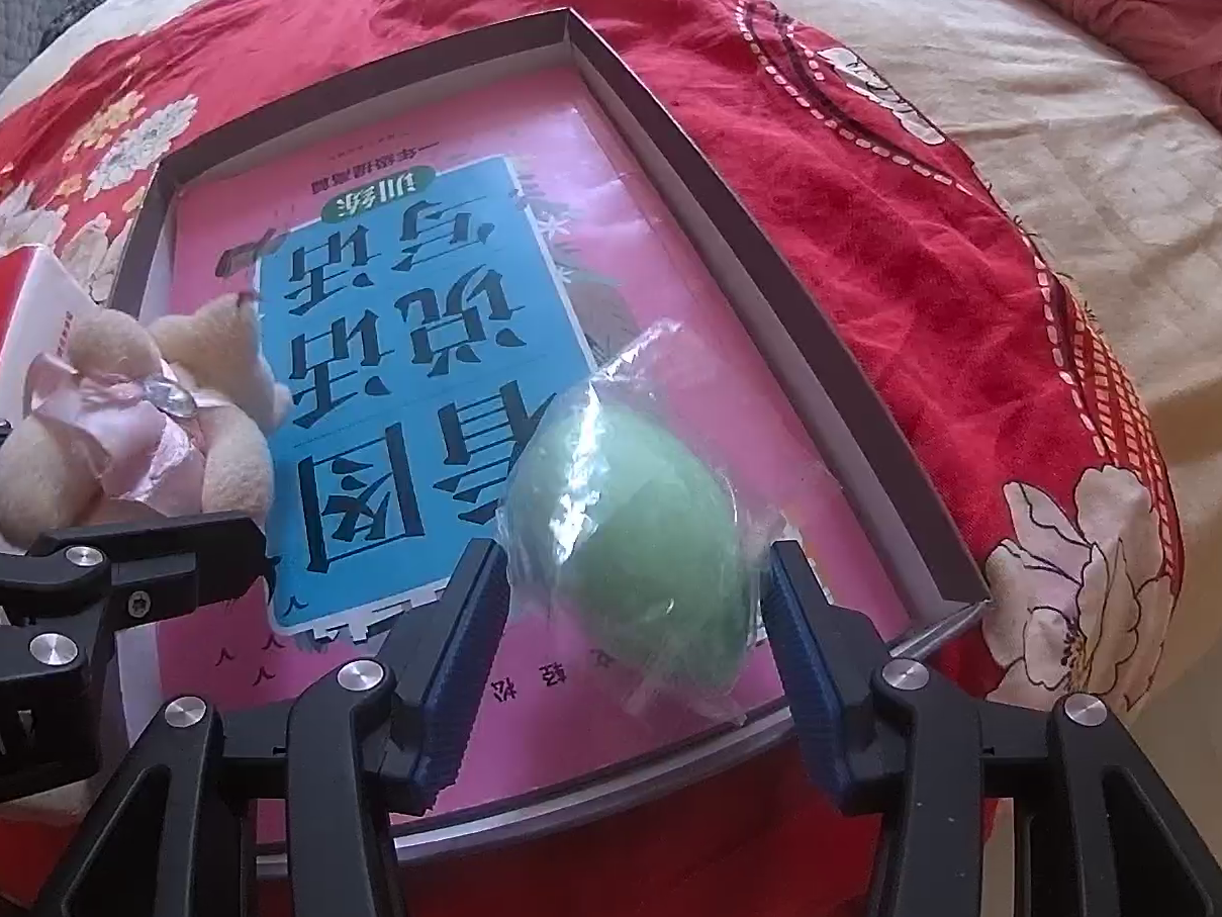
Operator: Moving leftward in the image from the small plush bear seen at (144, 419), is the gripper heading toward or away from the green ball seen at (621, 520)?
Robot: Away from
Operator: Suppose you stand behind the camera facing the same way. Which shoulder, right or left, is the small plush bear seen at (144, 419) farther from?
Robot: Right
